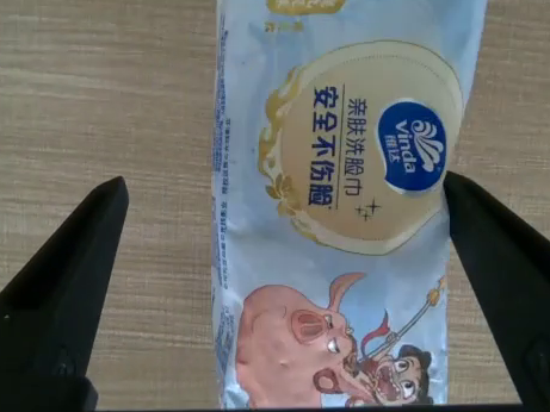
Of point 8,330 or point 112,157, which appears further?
point 112,157

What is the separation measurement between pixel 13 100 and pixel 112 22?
2.65 inches

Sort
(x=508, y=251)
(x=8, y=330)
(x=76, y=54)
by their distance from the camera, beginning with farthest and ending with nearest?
(x=76, y=54), (x=508, y=251), (x=8, y=330)

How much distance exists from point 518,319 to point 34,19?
24.0cm

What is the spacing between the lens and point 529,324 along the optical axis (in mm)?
87

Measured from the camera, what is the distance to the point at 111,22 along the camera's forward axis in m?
0.20

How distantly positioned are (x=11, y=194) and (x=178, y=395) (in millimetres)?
151

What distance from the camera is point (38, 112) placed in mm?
198

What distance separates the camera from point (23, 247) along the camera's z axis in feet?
0.68

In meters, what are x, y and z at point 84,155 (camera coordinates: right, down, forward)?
(-0.103, -0.027, 0.202)

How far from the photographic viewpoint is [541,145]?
0.718 feet

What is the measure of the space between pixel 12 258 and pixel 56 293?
0.555 feet

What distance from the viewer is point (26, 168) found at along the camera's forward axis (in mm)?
201

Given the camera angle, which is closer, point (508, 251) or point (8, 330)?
point (8, 330)

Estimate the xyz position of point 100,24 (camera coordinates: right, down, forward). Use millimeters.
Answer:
(-90, -94, 194)

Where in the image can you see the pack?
[345,149]

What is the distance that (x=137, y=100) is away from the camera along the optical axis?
0.658ft

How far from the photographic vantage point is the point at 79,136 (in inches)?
7.90
